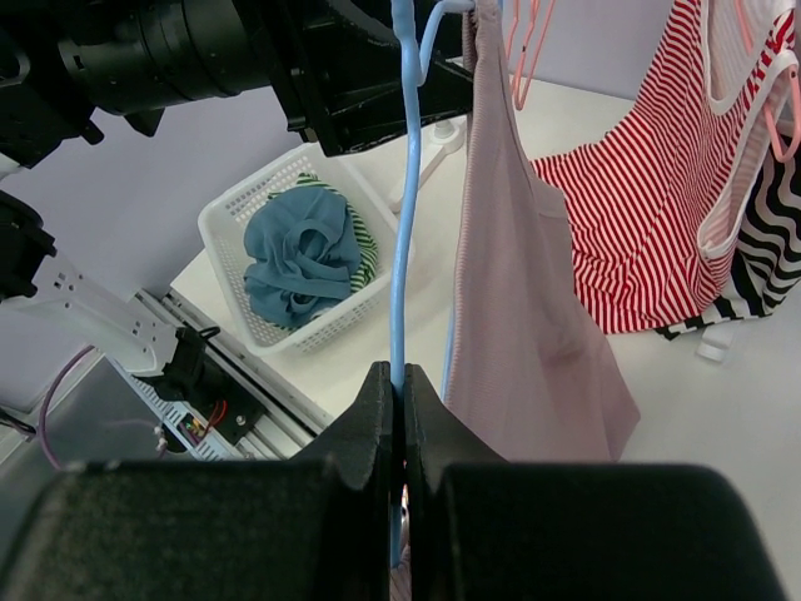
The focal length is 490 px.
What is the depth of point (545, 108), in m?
0.863
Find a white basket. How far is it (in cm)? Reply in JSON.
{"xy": [223, 219], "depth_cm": 83.3}
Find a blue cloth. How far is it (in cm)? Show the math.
Position in the image: (302, 243)
Edges: (252, 257), (361, 257)
Span in the image = 361 - 252 = 109 px
Real span: about 16.7 cm
Depth = focal length * real span / span in the image = 490 * 16.7 / 109 = 75.1 cm
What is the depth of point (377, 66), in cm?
22.6
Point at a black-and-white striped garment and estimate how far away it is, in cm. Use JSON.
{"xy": [766, 268], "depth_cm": 54.0}
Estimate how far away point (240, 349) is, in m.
0.783
